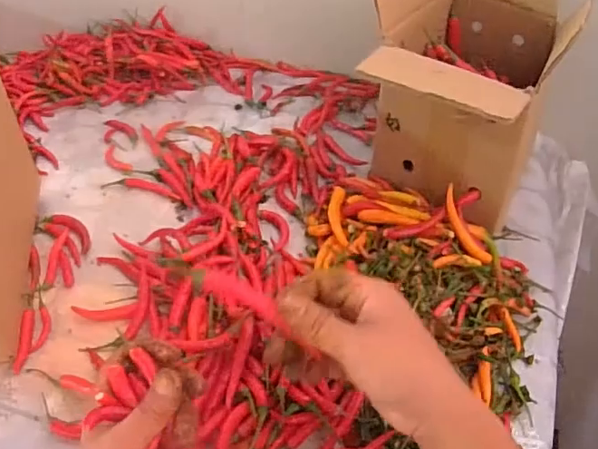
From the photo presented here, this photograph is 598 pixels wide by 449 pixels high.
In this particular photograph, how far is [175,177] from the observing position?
62.9 cm

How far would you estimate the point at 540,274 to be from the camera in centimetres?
54.6

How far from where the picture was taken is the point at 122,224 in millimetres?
570

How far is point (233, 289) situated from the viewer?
0.326 metres

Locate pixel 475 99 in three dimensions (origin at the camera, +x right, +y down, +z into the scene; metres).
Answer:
(0.140, -0.100, 0.415)

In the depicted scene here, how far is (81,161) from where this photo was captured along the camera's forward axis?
0.662m

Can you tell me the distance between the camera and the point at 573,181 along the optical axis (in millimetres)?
746

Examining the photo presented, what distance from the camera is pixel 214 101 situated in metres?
0.785

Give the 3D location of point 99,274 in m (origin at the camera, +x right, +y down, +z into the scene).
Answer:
(-0.192, 0.047, 0.515)

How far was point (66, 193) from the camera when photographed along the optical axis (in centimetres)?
61.3

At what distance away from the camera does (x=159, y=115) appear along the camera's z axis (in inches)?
29.65
